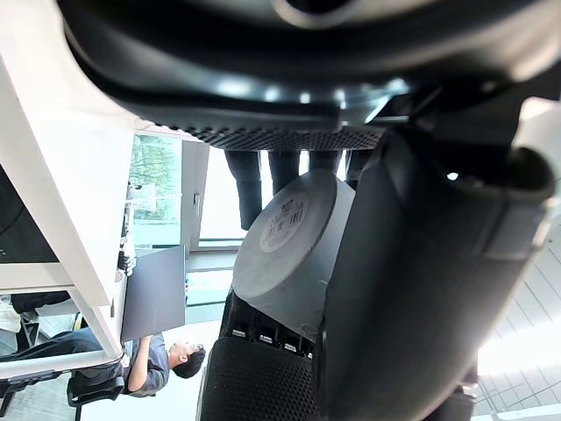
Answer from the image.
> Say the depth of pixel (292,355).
13.8cm
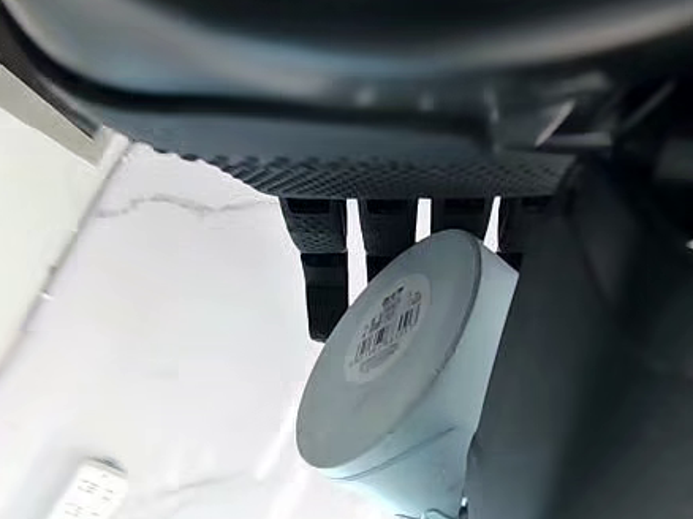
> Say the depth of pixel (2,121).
41.1cm
